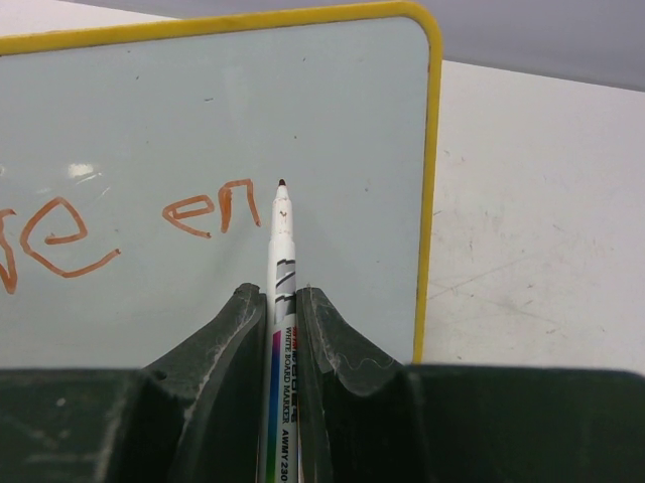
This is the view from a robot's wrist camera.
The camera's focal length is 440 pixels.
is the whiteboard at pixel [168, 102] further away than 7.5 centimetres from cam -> yes
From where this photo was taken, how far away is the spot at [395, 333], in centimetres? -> Estimated at 25.4 centimetres.
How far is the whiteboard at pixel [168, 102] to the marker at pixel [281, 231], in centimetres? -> Around 7.0 centimetres.
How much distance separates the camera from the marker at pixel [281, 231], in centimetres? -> About 15.6 centimetres from the camera.
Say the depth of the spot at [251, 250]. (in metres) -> It's about 0.207 metres away.
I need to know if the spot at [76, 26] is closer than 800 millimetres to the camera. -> yes
